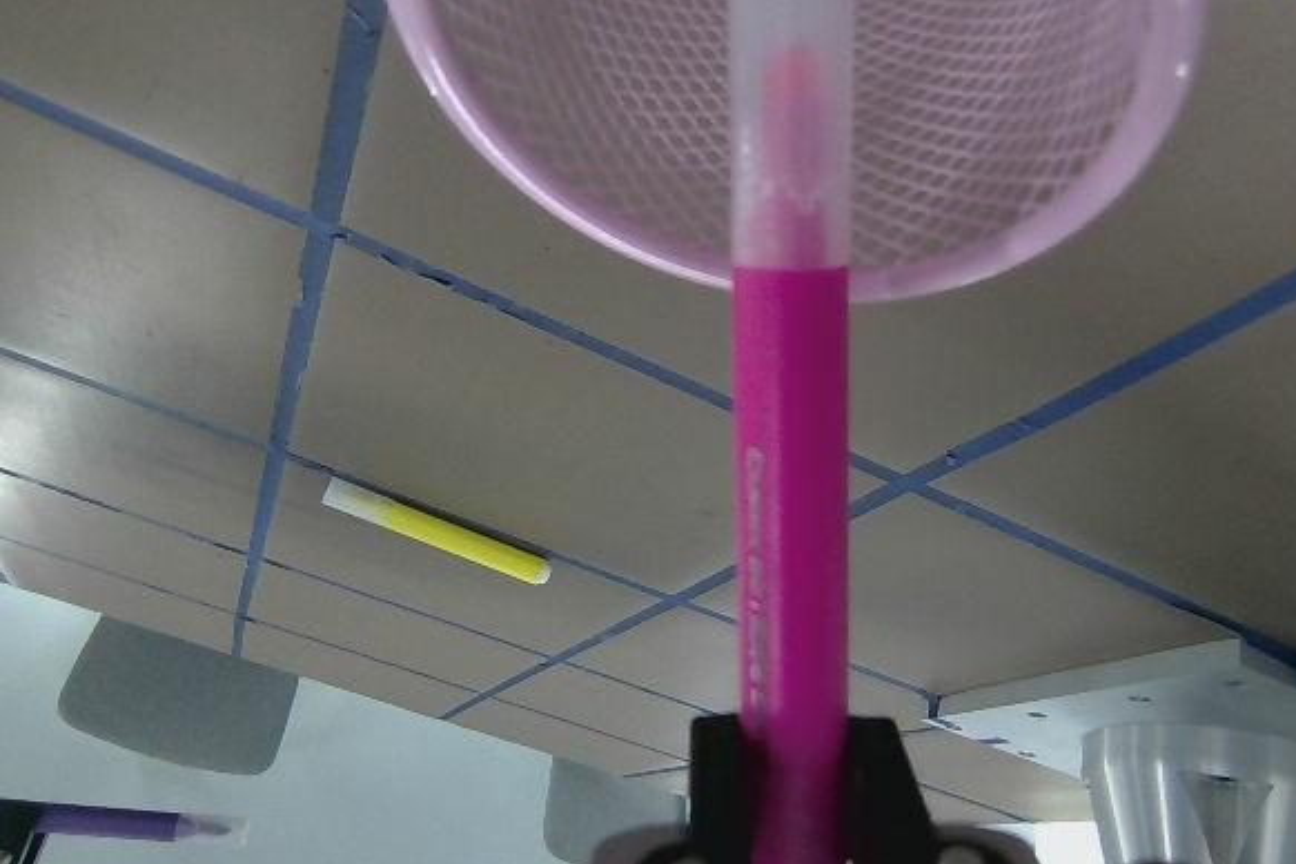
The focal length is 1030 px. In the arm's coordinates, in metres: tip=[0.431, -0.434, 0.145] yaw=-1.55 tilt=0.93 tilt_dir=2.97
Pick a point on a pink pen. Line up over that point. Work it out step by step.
Pink pen: pixel (789, 5)
Going straight down, the gripper lands at: (928, 95)
Offset right in the picture ~ -0.017 m
Offset up in the picture ~ 0.089 m
Picture right, in the arm's axes = (cos(yaw), sin(yaw)) = (cos(-1.55), sin(-1.55)) = (0.021, -1.000)
Picture up, in the arm's axes = (-sin(yaw), cos(yaw)) = (1.000, 0.021)
Move = offset right * picture right + offset up * picture up = -0.017 * (0.021, -1.000) + 0.089 * (1.000, 0.021) = (0.089, 0.019) m
Goal = tip + move = (0.431, -0.434) + (0.089, 0.019) = (0.520, -0.415) m
Length of the move = sqrt(0.089**2 + 0.019**2) = 0.091 m
Lined up to begin with (within 0.02 m)? 0.091 >= 0.02, so no
